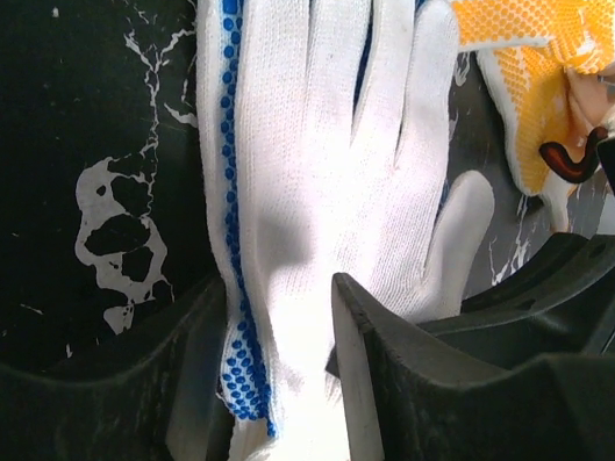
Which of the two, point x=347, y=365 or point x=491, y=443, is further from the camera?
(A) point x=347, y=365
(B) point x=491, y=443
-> (A)
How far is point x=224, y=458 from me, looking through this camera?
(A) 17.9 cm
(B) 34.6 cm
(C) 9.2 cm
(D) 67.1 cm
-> (A)
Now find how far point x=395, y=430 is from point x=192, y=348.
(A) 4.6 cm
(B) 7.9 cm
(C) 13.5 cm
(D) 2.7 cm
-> (A)
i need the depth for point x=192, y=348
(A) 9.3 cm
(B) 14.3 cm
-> (A)
